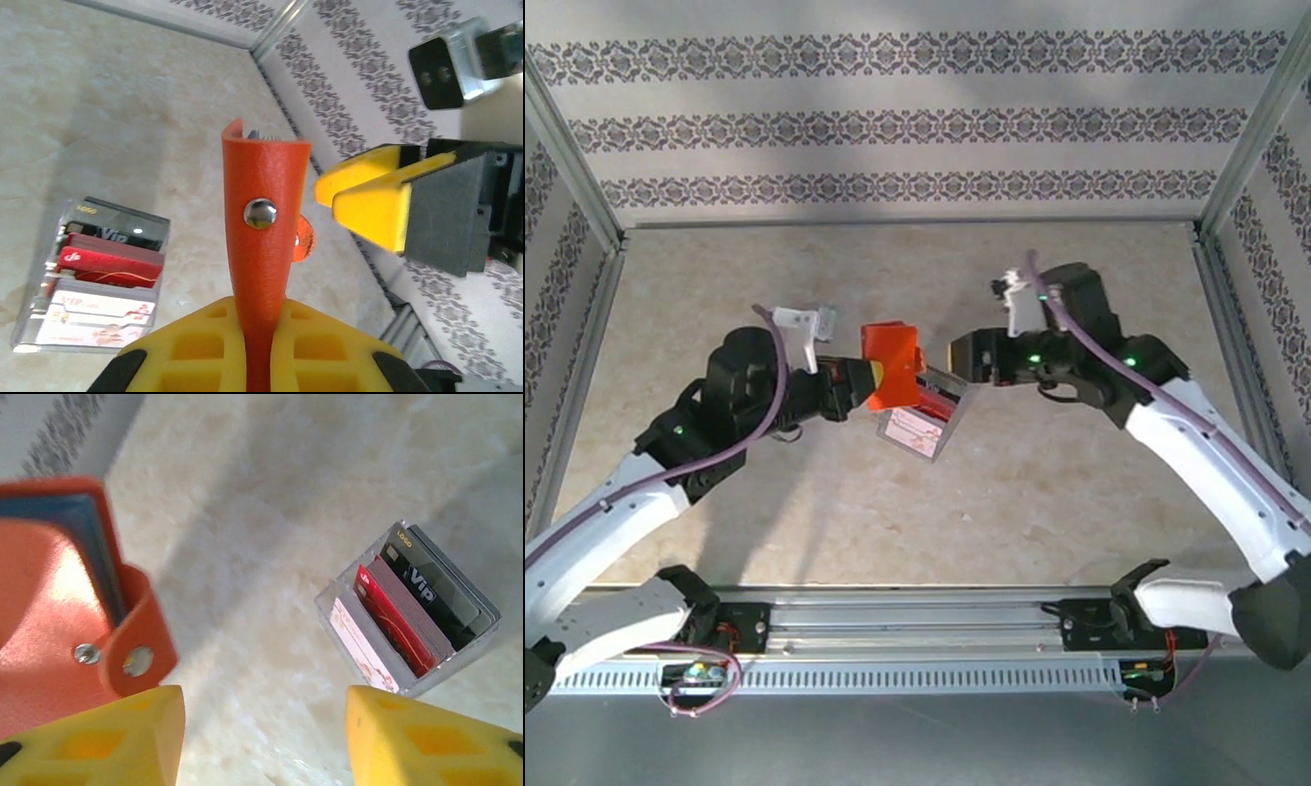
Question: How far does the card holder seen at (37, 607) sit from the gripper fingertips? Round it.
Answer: 8 cm.

